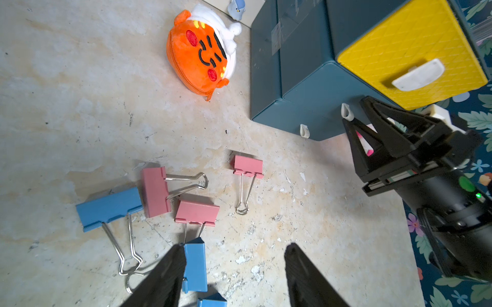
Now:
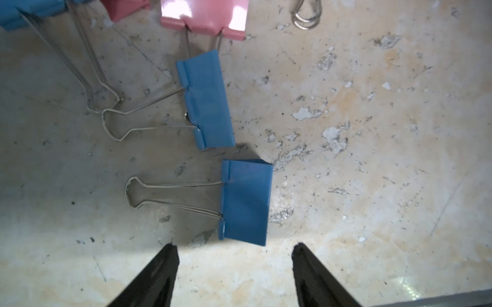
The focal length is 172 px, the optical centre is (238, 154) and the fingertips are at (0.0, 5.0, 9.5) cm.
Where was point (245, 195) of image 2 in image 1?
out of view
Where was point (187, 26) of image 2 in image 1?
[188, 222]
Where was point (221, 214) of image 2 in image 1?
out of view
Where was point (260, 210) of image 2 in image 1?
out of view
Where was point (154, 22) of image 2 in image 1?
[168, 216]
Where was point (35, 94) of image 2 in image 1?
[83, 265]
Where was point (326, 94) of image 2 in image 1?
[252, 247]
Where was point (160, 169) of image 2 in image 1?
out of view
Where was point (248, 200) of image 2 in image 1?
out of view
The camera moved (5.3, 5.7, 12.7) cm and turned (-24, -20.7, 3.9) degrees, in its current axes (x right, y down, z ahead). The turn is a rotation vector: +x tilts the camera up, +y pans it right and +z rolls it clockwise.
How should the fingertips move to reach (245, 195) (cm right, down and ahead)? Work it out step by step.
Match in image 1: out of view, so can't triangulate
Estimated depth ≈ 11.1 cm
Right of the camera ≈ 0.4 cm
Down from the camera ≈ 2.5 cm
From the fingertips = (right, down, depth) − fingertips = (0.4, 2.5, 11.1) − (0.0, 5.0, 9.5) = (0.4, -2.5, 1.6) cm
If I closed now, would that point be between the fingertips? no
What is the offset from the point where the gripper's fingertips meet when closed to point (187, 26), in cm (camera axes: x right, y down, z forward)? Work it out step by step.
Match in image 1: (188, 222)
Lens distortion: small, but non-square pixels can throw off triangulation
Estimated depth ≈ 10.6 cm
Right of the camera ≈ -3.1 cm
Down from the camera ≈ -7.4 cm
From the fingertips = (right, down, depth) − fingertips = (-3.1, -7.4, 10.6) − (0.0, 5.0, 9.5) = (-3.1, -12.4, 1.1) cm
If I closed now, would that point be between the fingertips? no
